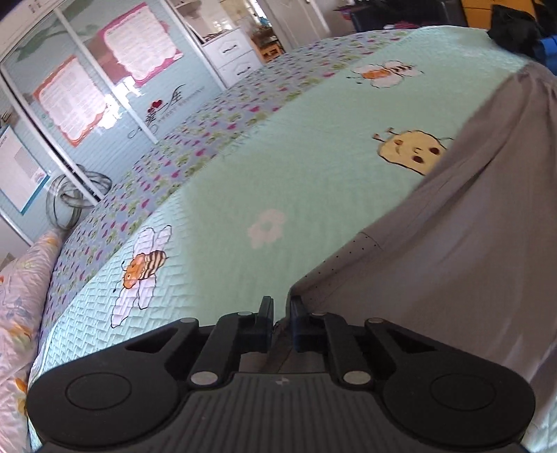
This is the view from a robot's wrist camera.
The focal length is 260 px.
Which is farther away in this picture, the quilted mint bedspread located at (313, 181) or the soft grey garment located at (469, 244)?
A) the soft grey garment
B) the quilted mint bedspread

B) the quilted mint bedspread

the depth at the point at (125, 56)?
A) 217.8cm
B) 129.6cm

B) 129.6cm

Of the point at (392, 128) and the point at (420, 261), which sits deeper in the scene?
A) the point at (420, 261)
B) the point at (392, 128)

B) the point at (392, 128)

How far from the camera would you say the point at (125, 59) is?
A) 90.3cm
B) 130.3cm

B) 130.3cm

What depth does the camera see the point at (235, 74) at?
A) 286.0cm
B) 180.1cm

B) 180.1cm

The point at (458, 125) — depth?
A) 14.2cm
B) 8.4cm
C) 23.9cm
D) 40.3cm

C) 23.9cm

